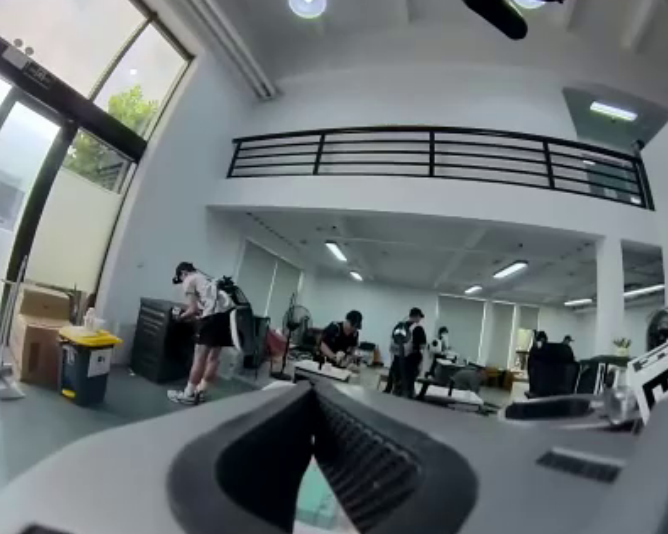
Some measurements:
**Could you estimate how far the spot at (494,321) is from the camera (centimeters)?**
Estimated at 599.1 cm.

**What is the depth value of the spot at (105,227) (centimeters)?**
Around 233.0 cm.

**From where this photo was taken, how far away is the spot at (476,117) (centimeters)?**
The depth is 297.4 cm.

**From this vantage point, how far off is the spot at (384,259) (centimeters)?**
I'd estimate 520.7 cm.

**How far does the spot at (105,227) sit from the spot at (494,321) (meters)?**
That's roughly 7.932 m.

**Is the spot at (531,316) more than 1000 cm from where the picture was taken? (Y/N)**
N.

